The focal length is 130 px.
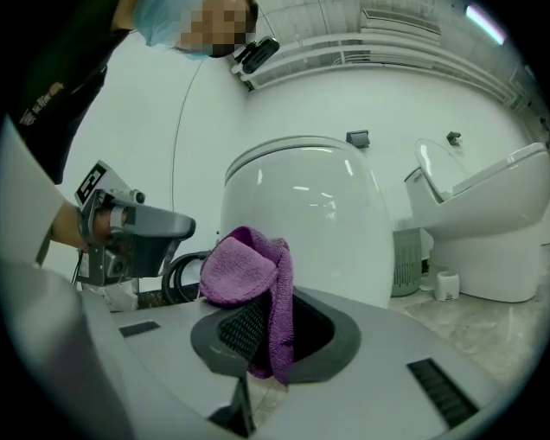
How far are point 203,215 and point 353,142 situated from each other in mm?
1204

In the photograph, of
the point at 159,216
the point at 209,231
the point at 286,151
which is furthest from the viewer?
the point at 209,231

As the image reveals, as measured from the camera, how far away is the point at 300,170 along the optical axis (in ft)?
0.494

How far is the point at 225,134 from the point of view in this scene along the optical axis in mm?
1098

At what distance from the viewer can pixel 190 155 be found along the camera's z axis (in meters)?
0.734

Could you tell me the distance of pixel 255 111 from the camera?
142.2 centimetres

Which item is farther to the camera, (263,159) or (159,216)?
(263,159)

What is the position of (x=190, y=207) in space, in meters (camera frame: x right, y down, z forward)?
(-0.515, -0.080, 0.719)

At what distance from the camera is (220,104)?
103.0 centimetres

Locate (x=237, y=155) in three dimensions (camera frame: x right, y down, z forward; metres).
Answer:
(-0.398, -0.684, 1.272)

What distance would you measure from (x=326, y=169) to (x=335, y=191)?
2.8cm

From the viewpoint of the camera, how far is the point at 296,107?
1192 mm

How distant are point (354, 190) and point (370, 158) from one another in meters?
1.051

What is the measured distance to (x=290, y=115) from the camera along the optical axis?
3.918 ft

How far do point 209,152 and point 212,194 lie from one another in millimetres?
341

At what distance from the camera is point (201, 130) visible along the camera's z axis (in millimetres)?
814

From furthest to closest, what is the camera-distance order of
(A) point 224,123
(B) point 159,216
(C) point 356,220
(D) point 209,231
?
(A) point 224,123 > (D) point 209,231 > (C) point 356,220 > (B) point 159,216

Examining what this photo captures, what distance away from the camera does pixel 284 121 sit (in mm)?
1206

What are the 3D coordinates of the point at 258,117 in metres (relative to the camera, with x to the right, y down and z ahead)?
(-0.212, -1.259, 1.369)

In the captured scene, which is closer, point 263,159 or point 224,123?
point 263,159

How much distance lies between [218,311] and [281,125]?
1.559 meters

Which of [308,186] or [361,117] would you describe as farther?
[361,117]

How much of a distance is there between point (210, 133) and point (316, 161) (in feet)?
3.803
